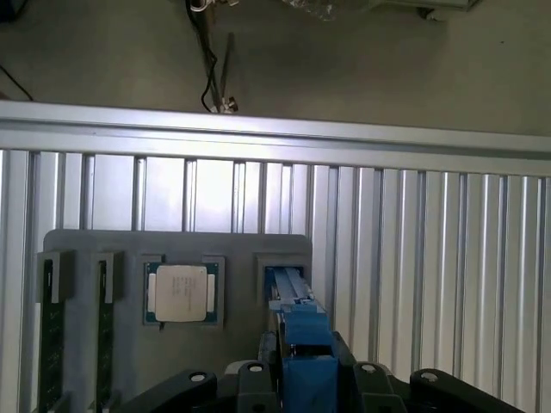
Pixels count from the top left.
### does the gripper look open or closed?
it looks closed, or nearly so

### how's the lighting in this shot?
a bit dim, with glare on the metal

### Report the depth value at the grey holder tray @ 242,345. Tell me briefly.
It's 267 mm away.

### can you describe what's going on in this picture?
a robot gripper with blue fingertips is reaching over a grey holder on a ridged metal surface. the holder has a cpu chip and a couple of green circuit sticks that look like memory modules. beyond the metal edge there's a plain floor with some cables.

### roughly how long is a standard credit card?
about 8.6 cm

